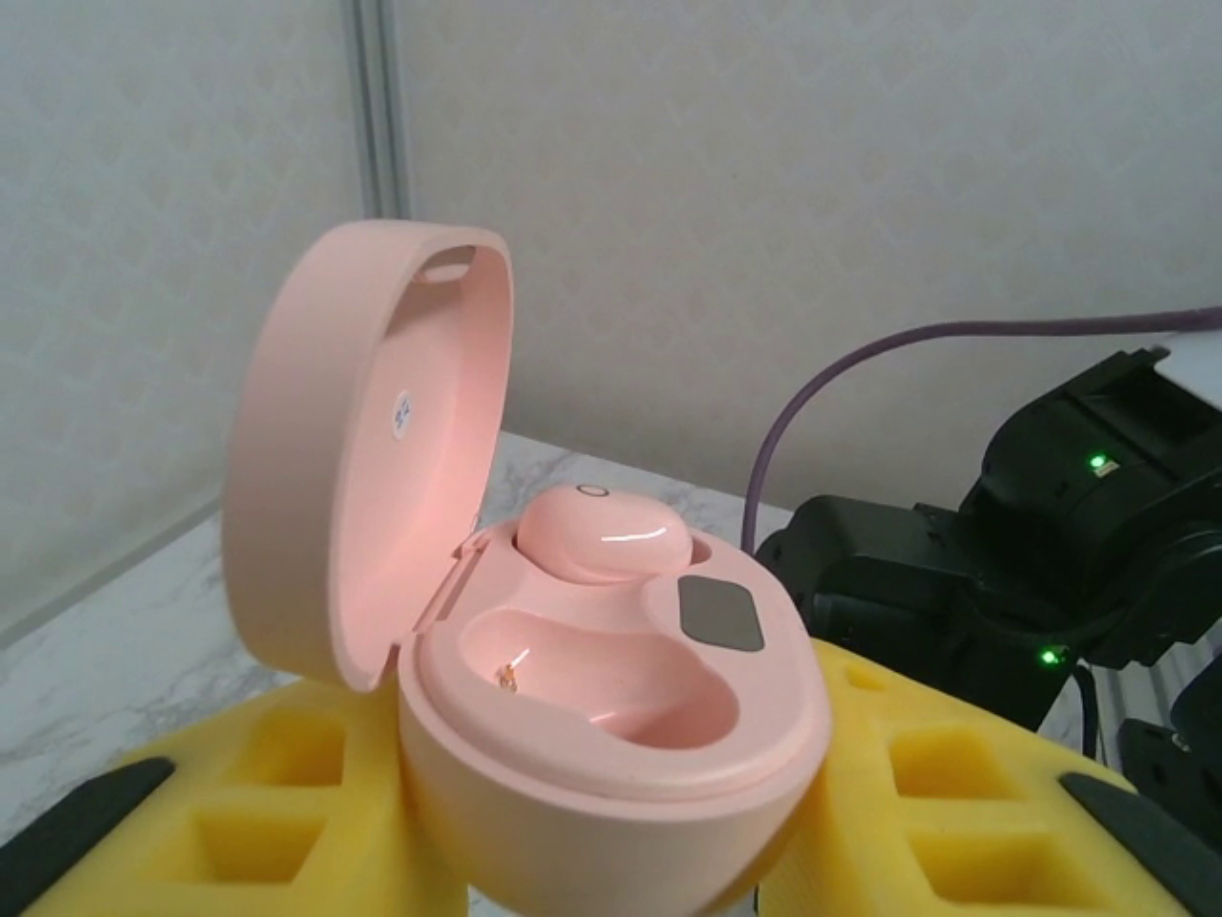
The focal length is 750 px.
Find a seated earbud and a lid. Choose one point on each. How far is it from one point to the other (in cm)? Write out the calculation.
Seated earbud: pixel (592, 535), depth ≈ 8.5 cm
Lid: pixel (405, 348), depth ≈ 7.9 cm
Gap in the image plane ≈ 2.8 cm
Depth gap = 8.5 - 7.9 = 0.6 cm
Distance = sqrt(gap in the image plane^2 + depth gap^2) = sqrt(2.8^2 + 0.6^2) = 2.9 cm
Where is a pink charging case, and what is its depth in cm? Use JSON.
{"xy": [613, 744], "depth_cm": 5.5}
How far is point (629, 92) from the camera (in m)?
0.654
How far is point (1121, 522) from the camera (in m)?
0.224
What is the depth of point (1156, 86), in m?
0.511
